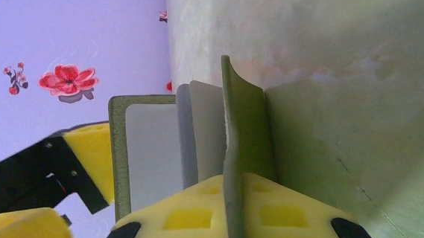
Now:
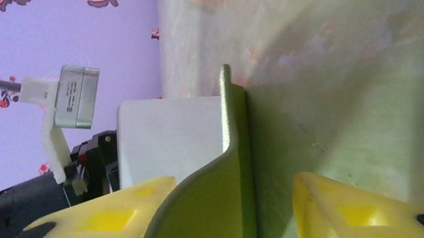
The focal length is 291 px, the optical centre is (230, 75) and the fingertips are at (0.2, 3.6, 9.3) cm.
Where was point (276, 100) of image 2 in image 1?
[307, 121]
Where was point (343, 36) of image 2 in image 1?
[408, 67]
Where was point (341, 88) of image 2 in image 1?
[404, 131]
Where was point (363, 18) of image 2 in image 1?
out of view
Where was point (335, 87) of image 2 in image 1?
[394, 128]
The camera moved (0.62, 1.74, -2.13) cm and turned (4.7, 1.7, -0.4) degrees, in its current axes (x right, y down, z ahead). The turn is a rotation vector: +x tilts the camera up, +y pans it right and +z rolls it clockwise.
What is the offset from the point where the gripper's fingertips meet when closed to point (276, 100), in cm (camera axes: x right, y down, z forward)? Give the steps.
Same point in image 1: (307, 121)
Lens distortion: small
Without the rotation = (307, 121) rotated by (-4.7, -1.7, 0.4) degrees = (299, 146)
Parallax in y = 146 - 100 = 46 px
Pixels from centre = 146 - 75 = 71 px
Depth = (focal length * move down - pixels from centre * move ahead) / parallax = (291 * 1.74 - 71 * (-2.13)) / 46 = (506.34 - (-151.23)) / 46 = 657.57 / 46 = 14.3 cm
Right of the camera = (x - centre x) * depth / focal length = (276 - 230) * 14.3 / 291 = 2.3 cm
Down from the camera = (y - centre y) * depth / focal length = (100 - 75) * 14.3 / 291 = 1.2 cm
From the fingertips = (right, down, depth) - fingertips = (2.3, 1.2, 14.3) - (0.2, 3.6, 9.3) = (2.1, -2.4, 5.0) cm
If I closed now, would that point be between the fingertips? no
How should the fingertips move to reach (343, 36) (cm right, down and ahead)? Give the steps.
Same point in image 1: (408, 67)
Lens distortion: small
Without the rotation = (408, 67) rotated by (-4.7, -1.7, 0.4) degrees = (397, 92)
Parallax in y = 92 - 36 = 56 px
Pixels from centre = 92 - 75 = 17 px
Depth = (focal length * move down - pixels from centre * move ahead) / parallax = (291 * 1.74 - 17 * (-2.13)) / 56 = (506.34 - (-36.21)) / 56 = 542.55 / 56 = 9.7 cm
Right of the camera = (x - centre x) * depth / focal length = (343 - 230) * 9.7 / 291 = 3.8 cm
Down from the camera = (y - centre y) * depth / focal length = (36 - 75) * 9.7 / 291 = -1.3 cm
From the fingertips = (right, down, depth) - fingertips = (3.8, -1.3, 9.7) - (0.2, 3.6, 9.3) = (3.6, -4.9, 0.4) cm
If I closed now, would that point be between the fingertips? no
